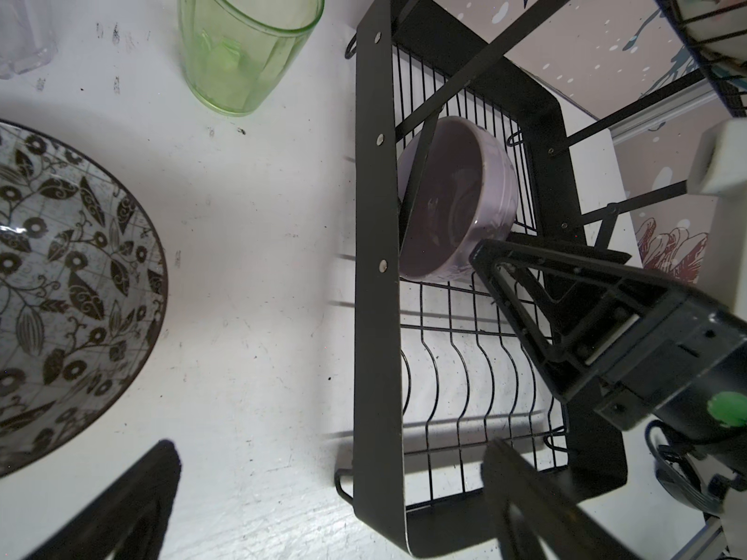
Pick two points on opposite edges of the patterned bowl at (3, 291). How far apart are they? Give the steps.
Real size ~ 11.3 cm
Edge pixels: (25, 127), (25, 465)
Size in pixels = 465 - 127 = 338 px
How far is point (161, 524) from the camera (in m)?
0.086
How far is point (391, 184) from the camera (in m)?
0.218
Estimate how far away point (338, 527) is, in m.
0.224
